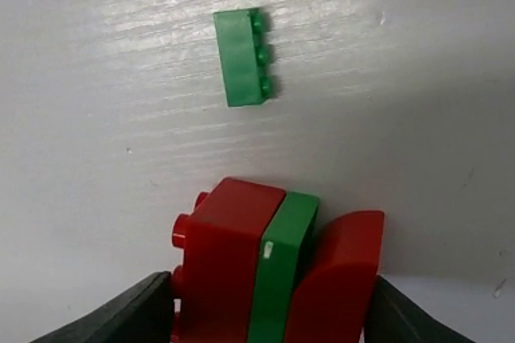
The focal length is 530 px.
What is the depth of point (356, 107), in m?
0.14
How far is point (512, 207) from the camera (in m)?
0.14
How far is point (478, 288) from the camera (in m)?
0.15
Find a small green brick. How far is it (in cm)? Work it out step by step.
Position in the image: (243, 58)
Edges: (239, 10), (250, 104)
Size in the image = sqrt((250 - 239)**2 + (104 - 10)**2) = 95 px
True size ~ 2.3 cm
Depth = focal length * true size / size in the image = 530 * 2.3 / 95 = 12.8 cm
